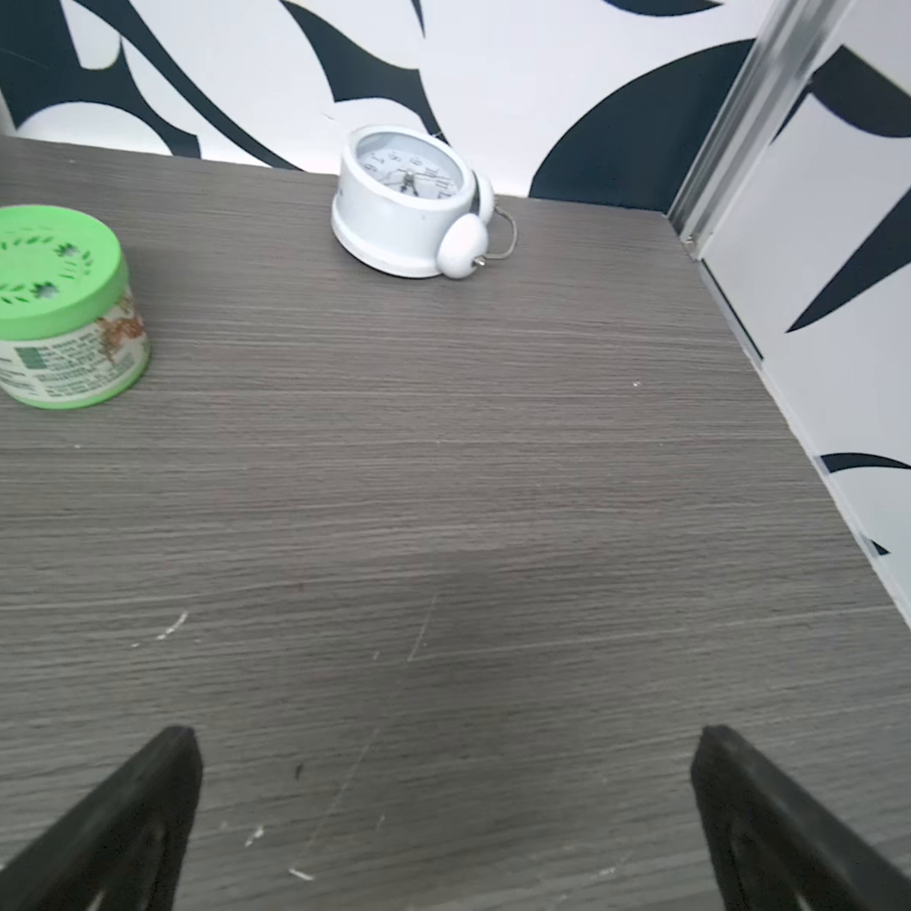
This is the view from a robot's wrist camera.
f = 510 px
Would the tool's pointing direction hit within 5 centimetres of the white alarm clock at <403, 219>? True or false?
false
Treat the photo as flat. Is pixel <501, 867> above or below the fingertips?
below
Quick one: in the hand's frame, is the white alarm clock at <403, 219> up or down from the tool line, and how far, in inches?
2.8 up
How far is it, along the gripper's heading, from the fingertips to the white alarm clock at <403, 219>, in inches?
10.7
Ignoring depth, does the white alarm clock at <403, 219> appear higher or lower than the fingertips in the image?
higher
